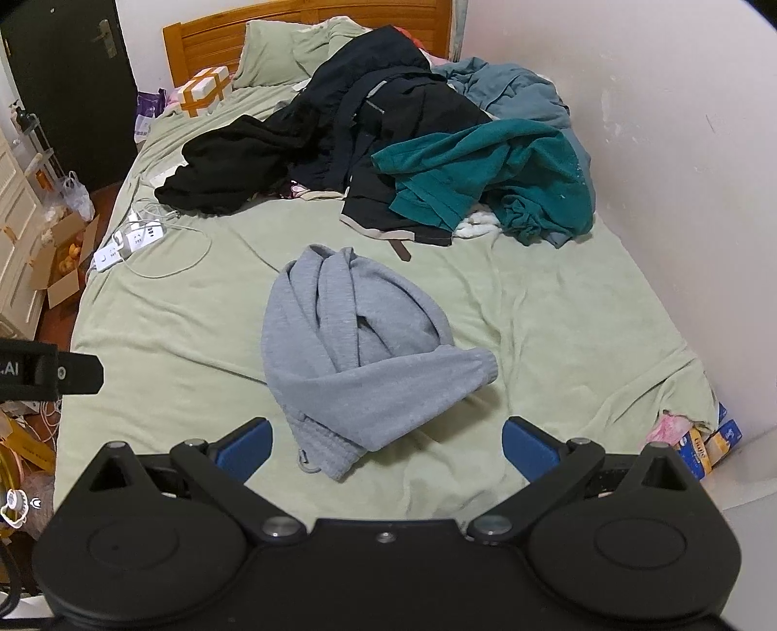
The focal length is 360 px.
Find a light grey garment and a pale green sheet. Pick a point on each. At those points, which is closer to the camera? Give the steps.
Light grey garment: at (363, 360), depth ≈ 53.2 cm
Pale green sheet: at (592, 356), depth ≈ 66.2 cm
Compare the depths: 53.2 < 66.2
Closer: light grey garment
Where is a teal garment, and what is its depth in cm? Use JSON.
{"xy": [519, 167], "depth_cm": 72.9}
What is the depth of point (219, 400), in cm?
57.7
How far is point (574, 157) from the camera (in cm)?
69.3
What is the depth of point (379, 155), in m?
0.75
